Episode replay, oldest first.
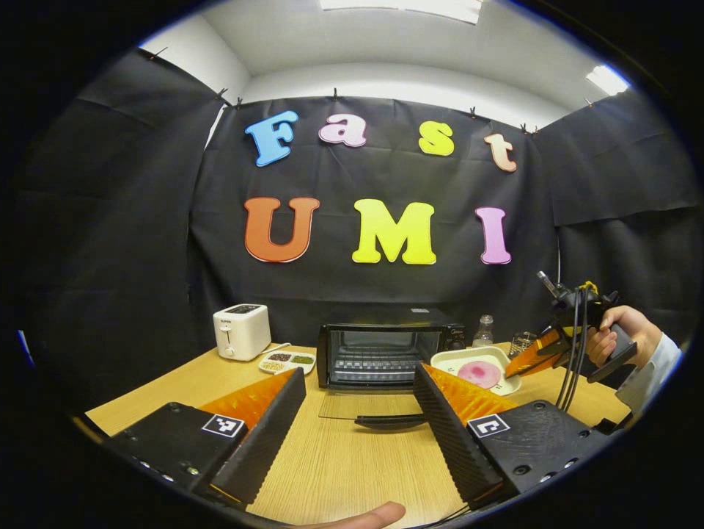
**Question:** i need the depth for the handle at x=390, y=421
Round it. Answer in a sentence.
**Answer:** I'd say 31 centimeters.

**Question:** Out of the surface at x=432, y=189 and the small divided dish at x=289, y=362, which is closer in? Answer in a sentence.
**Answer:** The closer one is the small divided dish at x=289, y=362.

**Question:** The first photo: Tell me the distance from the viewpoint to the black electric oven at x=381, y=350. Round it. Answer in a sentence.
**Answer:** The camera is 62 centimeters from the black electric oven at x=381, y=350.

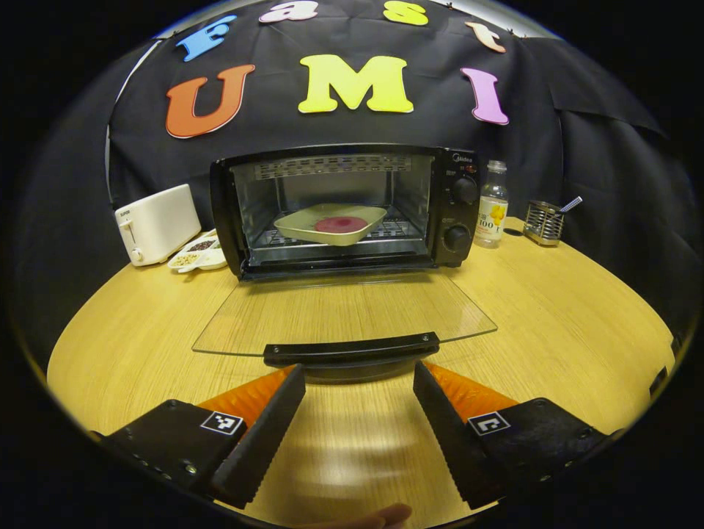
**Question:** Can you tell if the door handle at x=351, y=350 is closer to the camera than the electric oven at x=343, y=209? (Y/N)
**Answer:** Y

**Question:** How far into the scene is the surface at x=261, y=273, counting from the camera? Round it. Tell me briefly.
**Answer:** Close to 30 centimeters.

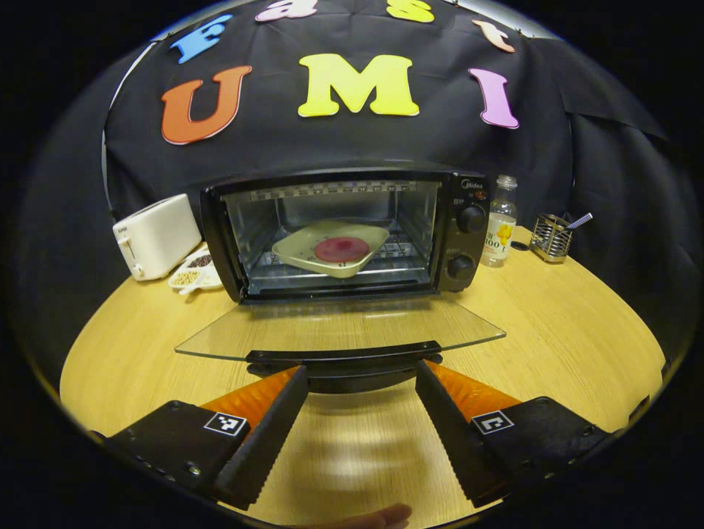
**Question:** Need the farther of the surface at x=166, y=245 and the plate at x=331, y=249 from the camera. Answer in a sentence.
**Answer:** The surface at x=166, y=245 is the farther one.

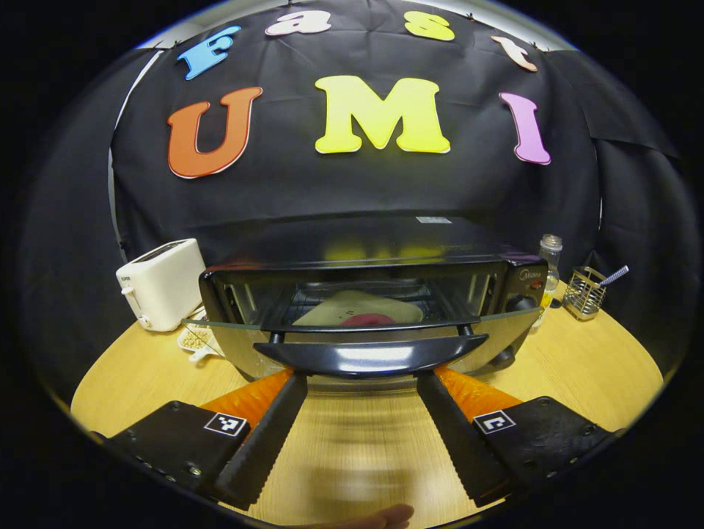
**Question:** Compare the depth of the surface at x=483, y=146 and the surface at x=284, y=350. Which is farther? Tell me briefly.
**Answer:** The surface at x=483, y=146.

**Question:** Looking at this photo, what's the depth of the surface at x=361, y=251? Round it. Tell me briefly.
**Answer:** Roughly 19 centimeters from the viewpoint.

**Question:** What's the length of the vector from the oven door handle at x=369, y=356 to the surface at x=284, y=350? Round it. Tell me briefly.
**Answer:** roughly 5 centimeters

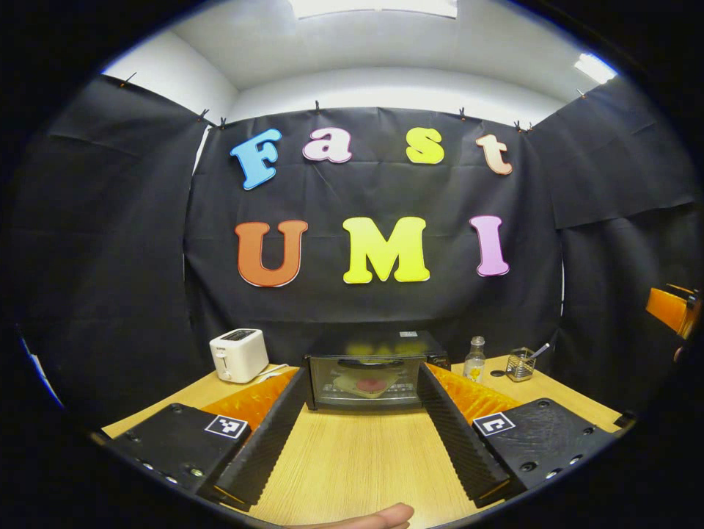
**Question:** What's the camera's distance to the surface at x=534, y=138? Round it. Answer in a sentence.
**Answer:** Its depth is about 74 centimeters.

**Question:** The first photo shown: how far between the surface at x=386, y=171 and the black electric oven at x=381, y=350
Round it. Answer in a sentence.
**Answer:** That's roughly 74 centimeters.

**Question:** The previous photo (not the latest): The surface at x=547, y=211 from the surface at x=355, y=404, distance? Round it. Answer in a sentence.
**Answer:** That's roughly 74 centimeters.

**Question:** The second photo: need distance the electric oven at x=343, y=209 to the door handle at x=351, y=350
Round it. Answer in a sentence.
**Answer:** The distance is about 30 centimeters.

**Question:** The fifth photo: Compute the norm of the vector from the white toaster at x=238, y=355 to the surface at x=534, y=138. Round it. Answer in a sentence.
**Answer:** It's about 163 centimeters.

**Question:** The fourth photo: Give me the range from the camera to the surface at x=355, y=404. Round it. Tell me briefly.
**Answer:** 23 centimeters, roughly.

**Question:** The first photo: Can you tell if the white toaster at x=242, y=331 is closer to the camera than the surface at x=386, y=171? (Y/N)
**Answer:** Y

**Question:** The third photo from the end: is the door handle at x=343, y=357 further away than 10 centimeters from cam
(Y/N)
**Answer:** Y

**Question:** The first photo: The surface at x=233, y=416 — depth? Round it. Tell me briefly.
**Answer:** About 7 centimeters from the camera.

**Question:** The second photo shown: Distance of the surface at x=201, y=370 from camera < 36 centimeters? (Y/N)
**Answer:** Y

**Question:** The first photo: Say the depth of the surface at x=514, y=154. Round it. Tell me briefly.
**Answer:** Estimated at 86 centimeters.

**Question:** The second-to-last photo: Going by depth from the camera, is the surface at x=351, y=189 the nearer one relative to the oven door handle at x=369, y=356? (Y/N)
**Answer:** N

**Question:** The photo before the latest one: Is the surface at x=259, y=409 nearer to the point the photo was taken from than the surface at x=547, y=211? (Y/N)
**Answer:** Y

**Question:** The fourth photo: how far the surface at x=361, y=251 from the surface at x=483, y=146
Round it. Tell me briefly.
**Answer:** Around 53 centimeters, point to point.

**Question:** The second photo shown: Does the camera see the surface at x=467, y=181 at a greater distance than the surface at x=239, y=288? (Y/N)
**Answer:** N

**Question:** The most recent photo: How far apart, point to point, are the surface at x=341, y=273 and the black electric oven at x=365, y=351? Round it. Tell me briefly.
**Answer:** Around 41 centimeters, point to point.

